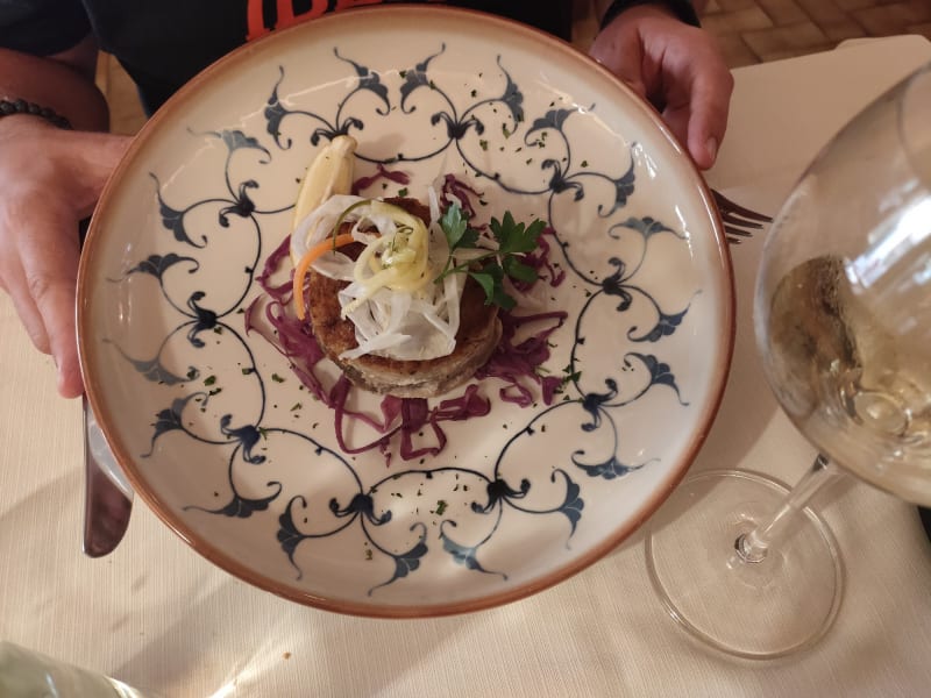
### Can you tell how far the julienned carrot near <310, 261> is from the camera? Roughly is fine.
0.38 m.

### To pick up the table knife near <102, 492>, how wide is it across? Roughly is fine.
0.02 m.

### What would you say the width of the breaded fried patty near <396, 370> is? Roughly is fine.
0.08 m.

